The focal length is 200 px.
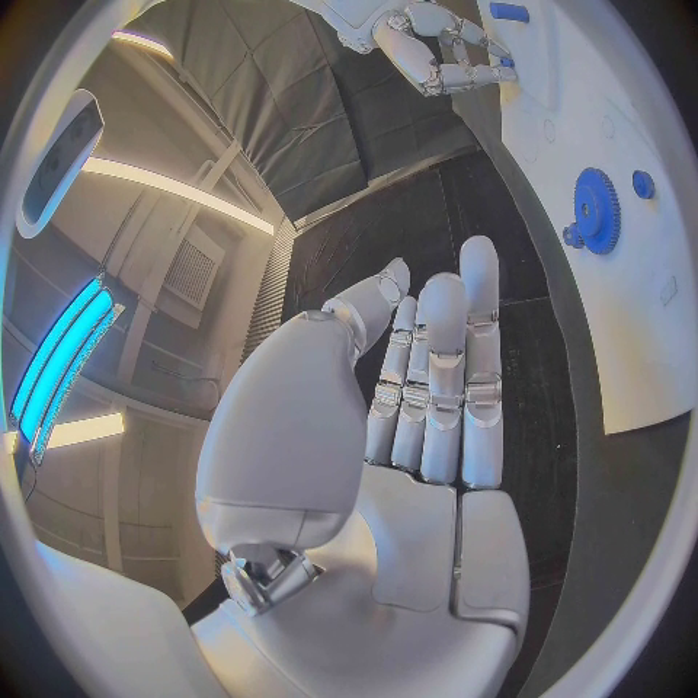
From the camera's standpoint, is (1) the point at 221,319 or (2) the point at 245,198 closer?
(1) the point at 221,319

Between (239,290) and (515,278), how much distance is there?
1.98 meters

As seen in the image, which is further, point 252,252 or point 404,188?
point 252,252

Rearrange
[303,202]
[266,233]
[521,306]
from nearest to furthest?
1. [521,306]
2. [303,202]
3. [266,233]

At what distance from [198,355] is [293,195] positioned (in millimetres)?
1277

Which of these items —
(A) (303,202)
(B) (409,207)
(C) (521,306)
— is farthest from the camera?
(A) (303,202)

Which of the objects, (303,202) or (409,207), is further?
(303,202)

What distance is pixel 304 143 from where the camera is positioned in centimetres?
81.8

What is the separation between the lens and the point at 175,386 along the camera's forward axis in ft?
3.94

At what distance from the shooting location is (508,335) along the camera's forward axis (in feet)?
1.87

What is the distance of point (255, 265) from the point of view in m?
1.70

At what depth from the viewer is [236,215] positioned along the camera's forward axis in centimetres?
136.6

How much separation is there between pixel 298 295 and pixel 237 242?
1317mm

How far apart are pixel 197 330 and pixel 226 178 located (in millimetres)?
1485

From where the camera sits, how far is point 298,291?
3.911ft

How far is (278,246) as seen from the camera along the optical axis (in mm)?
1582

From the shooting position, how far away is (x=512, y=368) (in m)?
0.54

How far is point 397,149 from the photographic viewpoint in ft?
2.67

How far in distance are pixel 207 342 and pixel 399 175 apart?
1755mm

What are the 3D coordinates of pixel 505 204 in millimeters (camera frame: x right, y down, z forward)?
(632, -480, 588)

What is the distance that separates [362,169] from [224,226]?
5.326 ft

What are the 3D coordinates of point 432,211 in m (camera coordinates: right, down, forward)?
(0.365, -0.501, 0.773)

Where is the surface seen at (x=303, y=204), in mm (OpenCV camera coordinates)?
(-326, -781, 1174)
